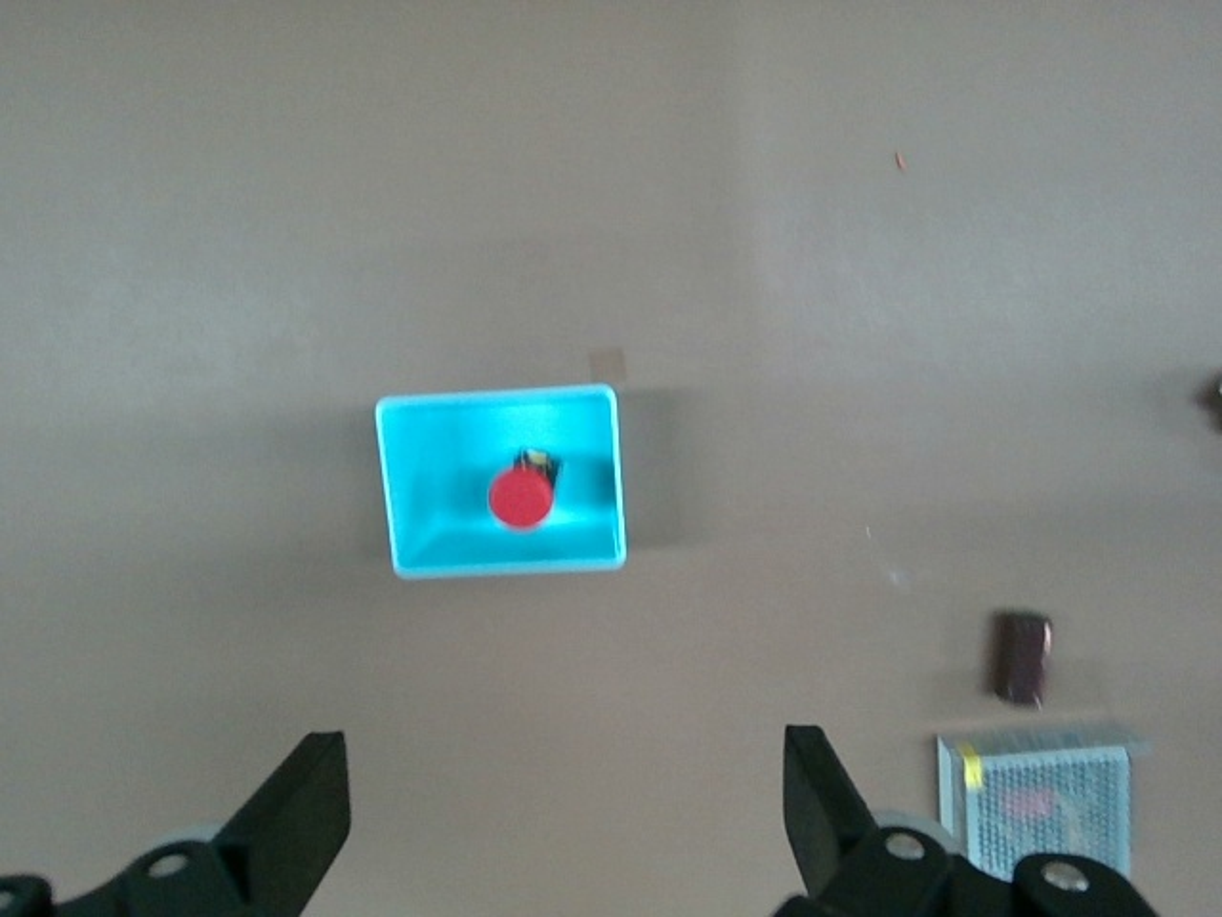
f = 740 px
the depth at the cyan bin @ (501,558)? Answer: Roughly 0.469 metres.
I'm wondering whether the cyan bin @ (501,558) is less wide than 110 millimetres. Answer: No.
